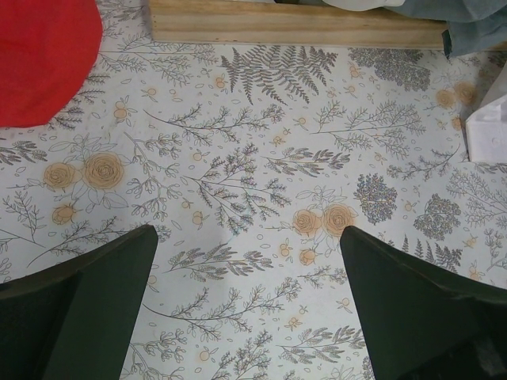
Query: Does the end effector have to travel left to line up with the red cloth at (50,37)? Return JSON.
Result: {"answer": true}
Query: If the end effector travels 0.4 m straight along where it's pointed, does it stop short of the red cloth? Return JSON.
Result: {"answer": false}
